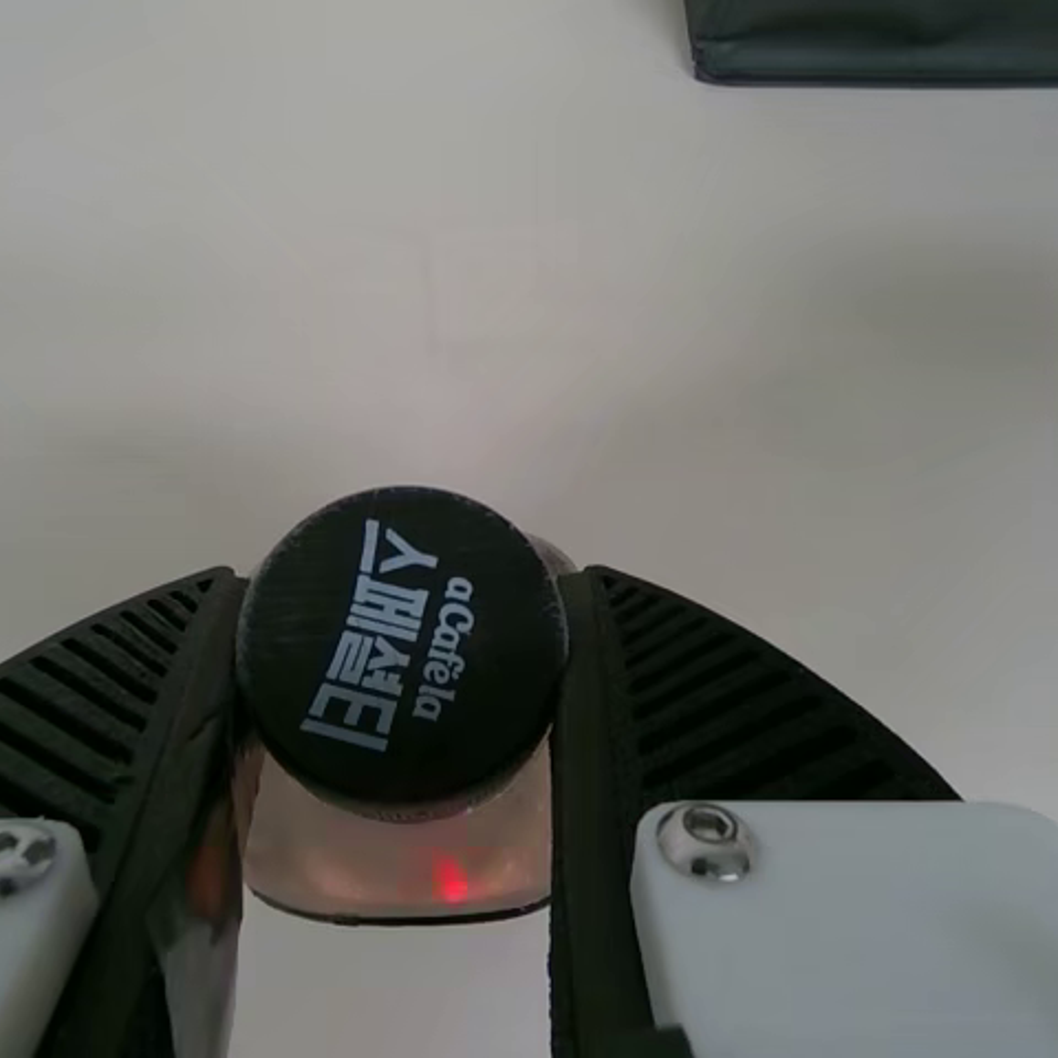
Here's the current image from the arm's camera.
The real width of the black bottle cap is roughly 4cm.
